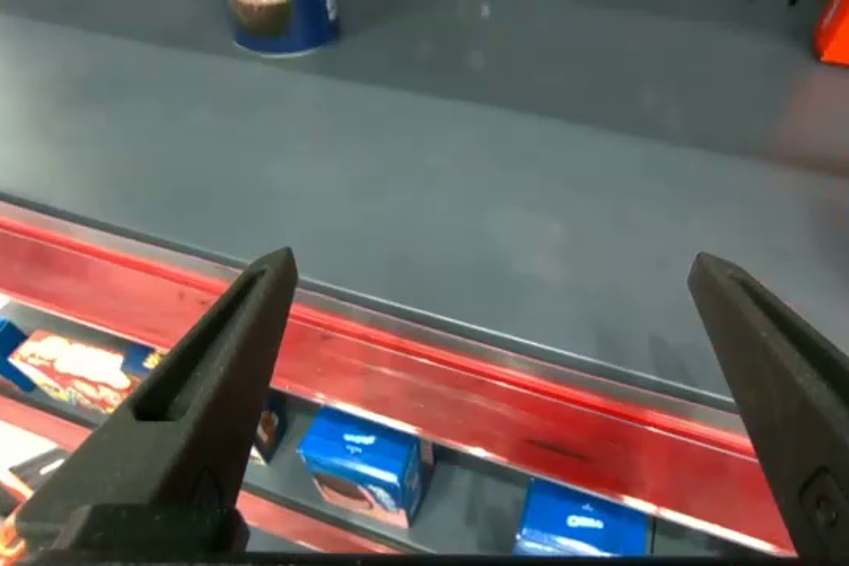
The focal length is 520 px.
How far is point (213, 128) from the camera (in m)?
0.241
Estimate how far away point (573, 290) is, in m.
0.181
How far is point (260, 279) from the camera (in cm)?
10.6
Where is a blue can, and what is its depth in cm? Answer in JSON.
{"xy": [282, 29], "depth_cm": 27.3}
